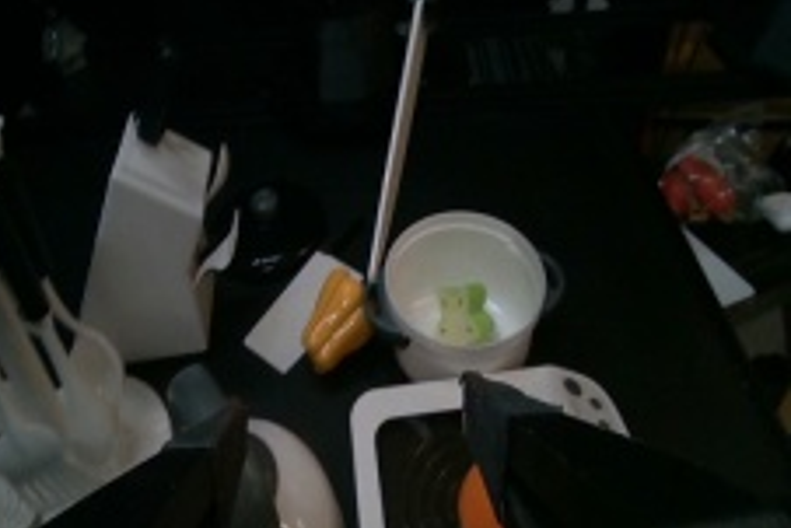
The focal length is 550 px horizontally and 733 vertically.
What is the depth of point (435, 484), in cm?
35.8
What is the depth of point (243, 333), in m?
0.511
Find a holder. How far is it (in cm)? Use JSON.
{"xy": [155, 229], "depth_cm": 43.1}
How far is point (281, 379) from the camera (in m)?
0.476
